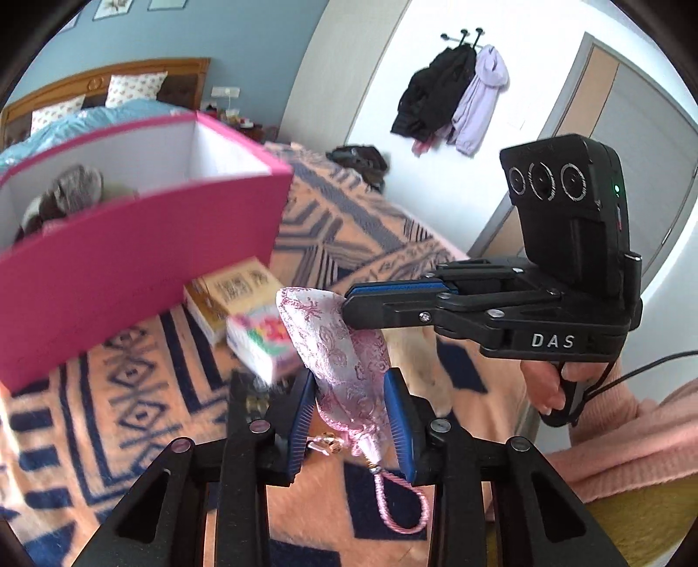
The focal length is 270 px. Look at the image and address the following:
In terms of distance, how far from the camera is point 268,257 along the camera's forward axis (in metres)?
0.24

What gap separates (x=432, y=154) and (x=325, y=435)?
1567 millimetres

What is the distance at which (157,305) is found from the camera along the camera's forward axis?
0.547ft

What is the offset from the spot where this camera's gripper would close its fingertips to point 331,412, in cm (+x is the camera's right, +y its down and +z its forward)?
(-1.0, 1.8, -0.3)

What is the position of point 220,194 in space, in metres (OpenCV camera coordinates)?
(-0.086, -0.074, 0.150)

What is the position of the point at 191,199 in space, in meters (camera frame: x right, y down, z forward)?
(-0.098, -0.066, 0.134)

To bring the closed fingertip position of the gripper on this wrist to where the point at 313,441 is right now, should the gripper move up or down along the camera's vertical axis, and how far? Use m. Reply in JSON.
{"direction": "down", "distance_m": 0.054}

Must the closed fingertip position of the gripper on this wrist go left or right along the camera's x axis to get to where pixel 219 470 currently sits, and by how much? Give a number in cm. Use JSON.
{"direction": "left", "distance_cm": 4.0}

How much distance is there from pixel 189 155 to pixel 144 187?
7.9 centimetres

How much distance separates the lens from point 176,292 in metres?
0.18

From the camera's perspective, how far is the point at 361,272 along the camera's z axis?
12.33 inches

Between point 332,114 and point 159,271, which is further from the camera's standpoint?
point 332,114

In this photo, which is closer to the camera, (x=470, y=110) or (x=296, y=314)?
(x=296, y=314)

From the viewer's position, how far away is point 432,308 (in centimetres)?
11.8

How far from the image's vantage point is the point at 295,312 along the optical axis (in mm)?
121

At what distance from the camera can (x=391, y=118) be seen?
4.466 ft

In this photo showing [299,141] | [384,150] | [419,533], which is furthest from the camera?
[299,141]

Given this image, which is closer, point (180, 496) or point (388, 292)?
point (180, 496)

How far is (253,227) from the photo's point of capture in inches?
7.78

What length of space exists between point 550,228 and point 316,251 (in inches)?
9.76

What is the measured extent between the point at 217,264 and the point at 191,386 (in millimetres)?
96

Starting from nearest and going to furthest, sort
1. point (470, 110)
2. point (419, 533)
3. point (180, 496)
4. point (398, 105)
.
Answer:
point (180, 496), point (419, 533), point (470, 110), point (398, 105)

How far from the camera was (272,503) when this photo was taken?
0.413 ft

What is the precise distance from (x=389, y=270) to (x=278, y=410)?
0.893ft

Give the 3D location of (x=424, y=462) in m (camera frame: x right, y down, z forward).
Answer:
(0.022, 0.047, 0.069)

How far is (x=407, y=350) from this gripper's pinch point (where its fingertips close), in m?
0.09

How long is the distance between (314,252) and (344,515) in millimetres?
266
